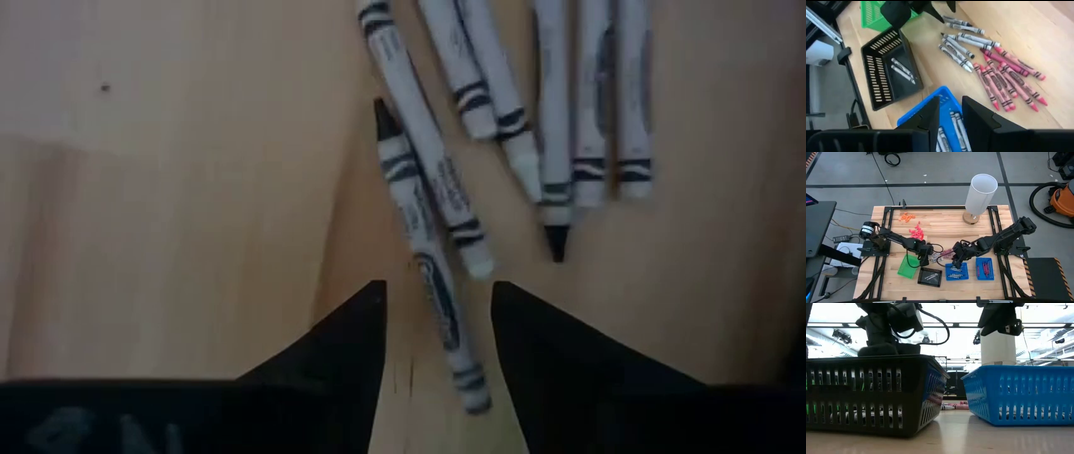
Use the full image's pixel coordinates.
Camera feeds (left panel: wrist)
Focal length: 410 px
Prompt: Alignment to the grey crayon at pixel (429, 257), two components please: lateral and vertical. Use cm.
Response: left: 0.4 centimeters and up: 1.0 centimeters

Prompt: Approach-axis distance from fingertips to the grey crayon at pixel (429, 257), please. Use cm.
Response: 0.7 centimeters

